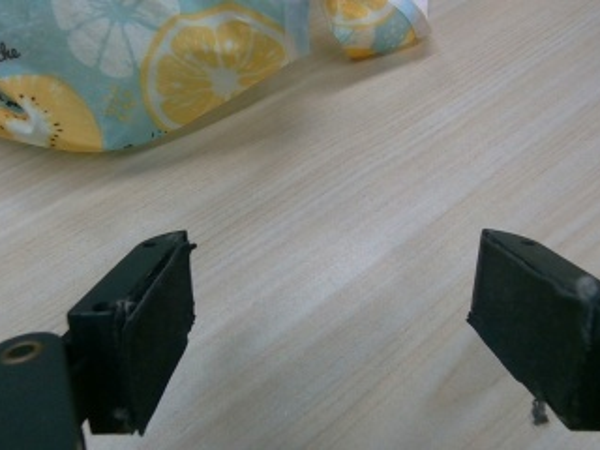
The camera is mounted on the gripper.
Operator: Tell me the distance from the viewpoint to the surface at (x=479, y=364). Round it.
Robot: roughly 0.12 m
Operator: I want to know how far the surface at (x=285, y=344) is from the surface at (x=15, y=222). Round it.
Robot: roughly 0.10 m
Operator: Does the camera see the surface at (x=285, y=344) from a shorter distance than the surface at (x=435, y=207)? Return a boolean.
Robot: true
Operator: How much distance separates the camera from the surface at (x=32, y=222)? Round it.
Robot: roughly 0.14 m
